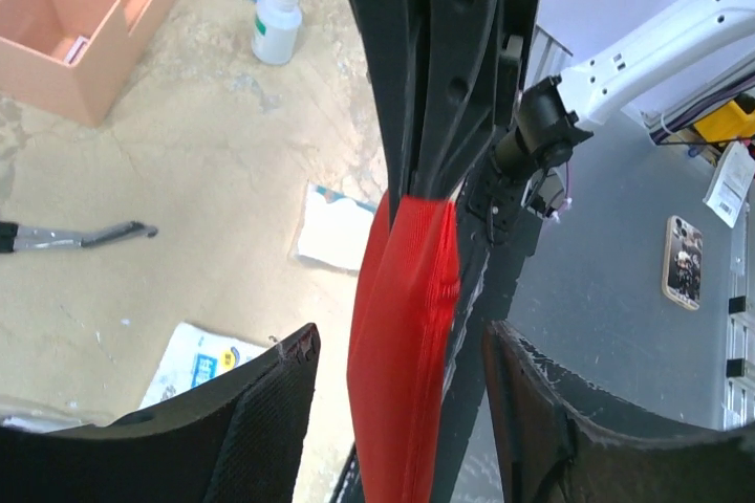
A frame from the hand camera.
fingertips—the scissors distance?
40.0 cm

